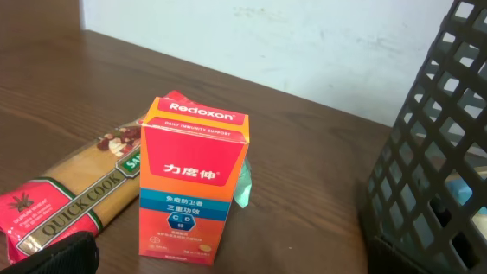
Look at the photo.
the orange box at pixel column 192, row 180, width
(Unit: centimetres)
About 7 cm, judging by the image.
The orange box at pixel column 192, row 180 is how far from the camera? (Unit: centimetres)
The depth is 20 cm.
